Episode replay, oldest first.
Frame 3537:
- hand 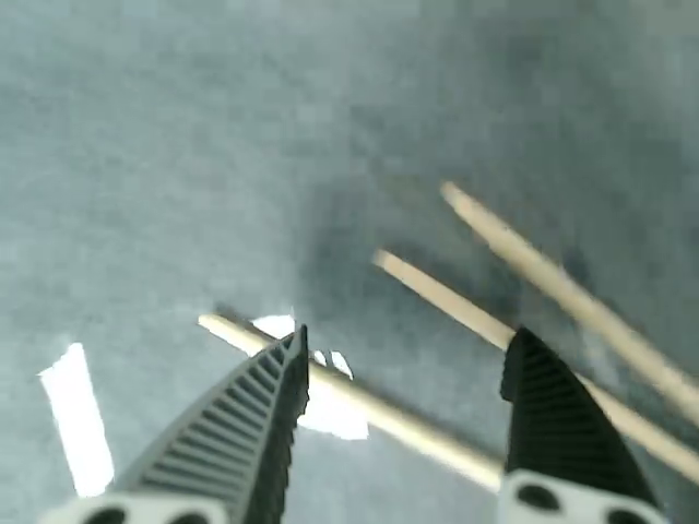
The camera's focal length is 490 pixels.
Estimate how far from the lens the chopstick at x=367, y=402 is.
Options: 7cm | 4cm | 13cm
13cm
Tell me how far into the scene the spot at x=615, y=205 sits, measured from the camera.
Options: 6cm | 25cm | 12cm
12cm
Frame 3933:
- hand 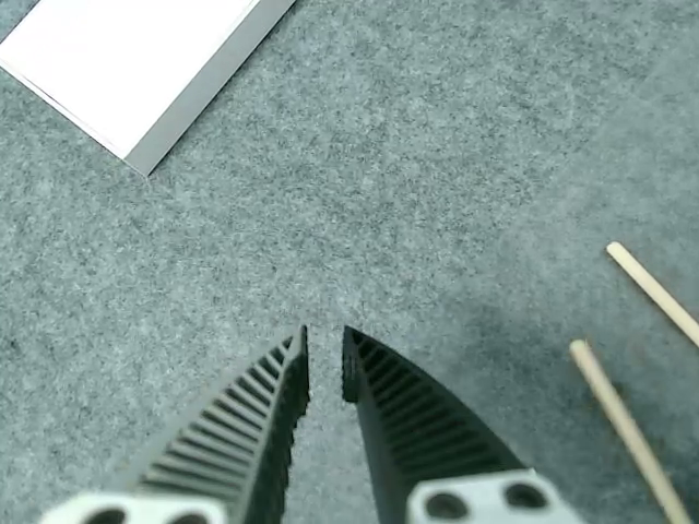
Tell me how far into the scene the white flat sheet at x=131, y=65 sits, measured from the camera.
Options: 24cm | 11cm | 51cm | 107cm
24cm
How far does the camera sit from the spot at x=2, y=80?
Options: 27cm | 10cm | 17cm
27cm
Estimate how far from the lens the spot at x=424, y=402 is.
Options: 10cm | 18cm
10cm
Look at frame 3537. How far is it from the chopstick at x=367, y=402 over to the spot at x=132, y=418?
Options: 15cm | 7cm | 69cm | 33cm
7cm
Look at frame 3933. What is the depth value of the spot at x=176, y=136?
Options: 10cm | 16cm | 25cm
25cm
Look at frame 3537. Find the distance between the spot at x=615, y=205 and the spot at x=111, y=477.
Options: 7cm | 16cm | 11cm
16cm
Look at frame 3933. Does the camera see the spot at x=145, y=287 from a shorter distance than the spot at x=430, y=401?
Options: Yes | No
No
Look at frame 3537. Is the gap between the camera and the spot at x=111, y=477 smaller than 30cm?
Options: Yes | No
Yes
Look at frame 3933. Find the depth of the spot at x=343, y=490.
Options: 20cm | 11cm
20cm
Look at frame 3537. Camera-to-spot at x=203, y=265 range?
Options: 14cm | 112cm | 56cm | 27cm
14cm
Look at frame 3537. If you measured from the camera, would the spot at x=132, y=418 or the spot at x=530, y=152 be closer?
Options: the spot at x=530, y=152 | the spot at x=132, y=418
the spot at x=530, y=152
